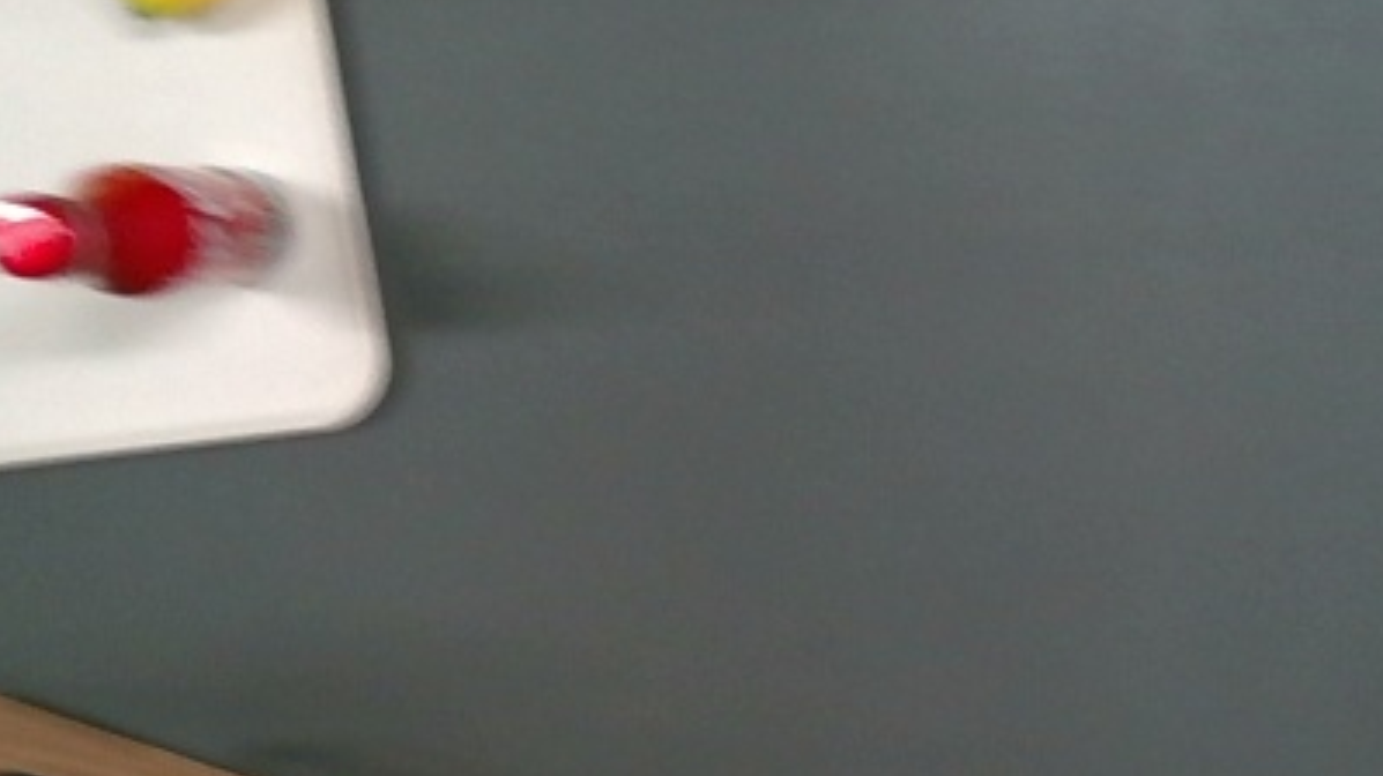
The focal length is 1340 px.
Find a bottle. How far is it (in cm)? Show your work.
Pixel: (133, 226)
Edge pixels: (126, 164), (126, 292)
Apparent size = 292 - 164 = 128 px
Actual size ≈ 4.6 cm
Distance from the camera = focal length * actual size / apparent size = 1340 * 4.6 / 128 = 48.2 cm
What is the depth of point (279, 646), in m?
0.632
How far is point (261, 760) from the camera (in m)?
0.641
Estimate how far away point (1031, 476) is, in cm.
65.4
